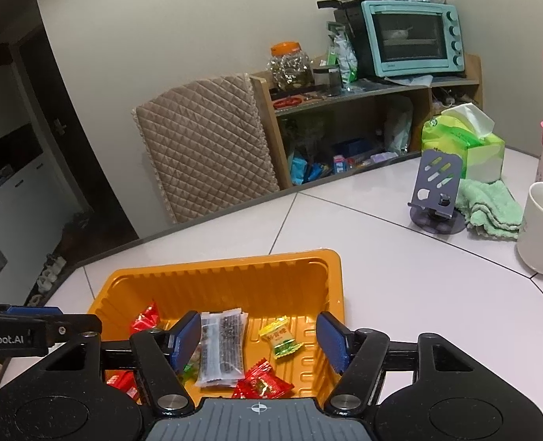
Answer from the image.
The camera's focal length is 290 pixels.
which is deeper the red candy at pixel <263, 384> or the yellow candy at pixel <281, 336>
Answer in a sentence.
The yellow candy is farther.
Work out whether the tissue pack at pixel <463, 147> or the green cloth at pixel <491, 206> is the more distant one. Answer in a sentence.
I'd go with the tissue pack.
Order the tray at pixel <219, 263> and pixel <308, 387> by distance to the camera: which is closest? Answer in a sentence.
It's pixel <308, 387>.
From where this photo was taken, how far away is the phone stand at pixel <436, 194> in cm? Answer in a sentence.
The phone stand at pixel <436, 194> sits about 33.3 cm away.
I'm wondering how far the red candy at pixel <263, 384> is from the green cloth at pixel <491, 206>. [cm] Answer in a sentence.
The distance is about 34.7 cm.
